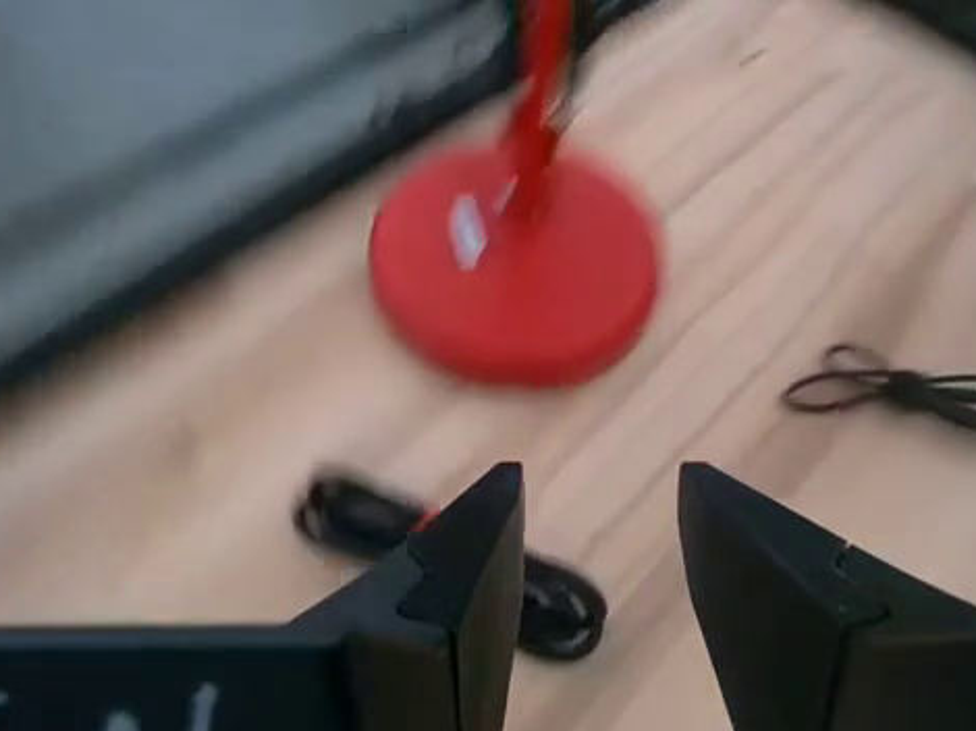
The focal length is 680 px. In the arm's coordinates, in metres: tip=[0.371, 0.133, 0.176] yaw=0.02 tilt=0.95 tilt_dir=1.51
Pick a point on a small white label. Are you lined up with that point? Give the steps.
Small white label: pixel (468, 235)
Spot straight below the gripper: (524, 691)
Offset right in the picture ≈ -0.034 m
Offset up in the picture ≈ 0.201 m
Picture right, in the arm's axes = (cos(yaw), sin(yaw)) = (cos(0.02), sin(0.02)) = (1.000, 0.020)
Picture up, in the arm's axes = (-sin(yaw), cos(yaw)) = (-0.020, 1.000)
Move = offset right × picture right + offset up × picture up = -0.034 × (1.000, 0.020) + 0.201 × (-0.020, 1.000) = (-0.038, 0.200) m
Target = tip + move = (0.371, 0.133) + (-0.038, 0.200) = (0.333, 0.333) m
Distance to move = √((-0.038)² + 0.200²) = 0.204 m
Lined up (within 0.02 m)? 0.204 ≥ 0.02, so no
